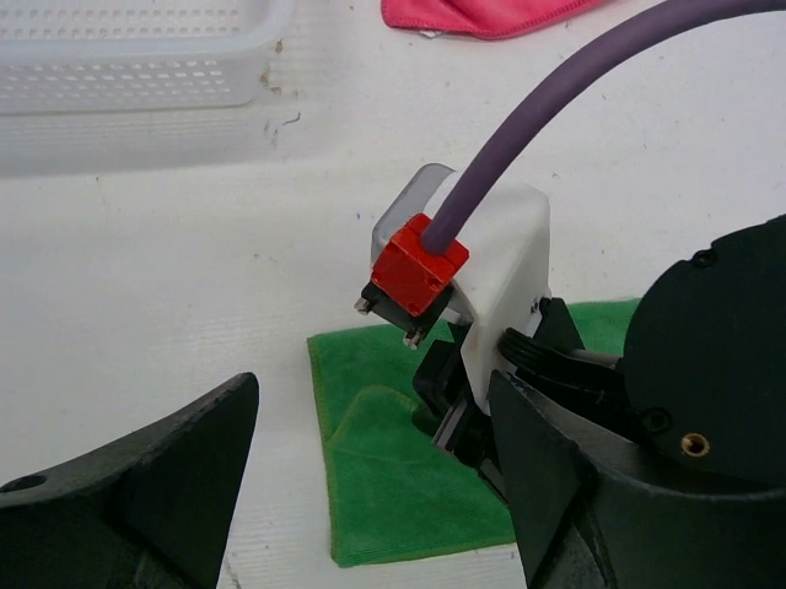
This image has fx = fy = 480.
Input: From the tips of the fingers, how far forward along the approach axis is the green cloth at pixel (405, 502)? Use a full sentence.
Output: The along-axis distance from the fingertips to the green cloth at pixel (405, 502) works out to 0.026 metres.
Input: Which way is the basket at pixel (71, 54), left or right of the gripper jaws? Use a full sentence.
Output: To reach the basket at pixel (71, 54), the hand has to go left.
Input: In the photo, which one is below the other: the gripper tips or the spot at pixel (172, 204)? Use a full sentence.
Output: In the photo, the gripper tips are below the spot at pixel (172, 204).
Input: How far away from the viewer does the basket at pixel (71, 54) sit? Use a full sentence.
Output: As far as I can tell, the basket at pixel (71, 54) is 0.247 metres from the camera.
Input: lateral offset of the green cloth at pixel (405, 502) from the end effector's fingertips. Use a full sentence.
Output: To line the gripper up with the green cloth at pixel (405, 502), it needs to move 0.011 metres right.
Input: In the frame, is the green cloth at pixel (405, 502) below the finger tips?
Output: Yes.
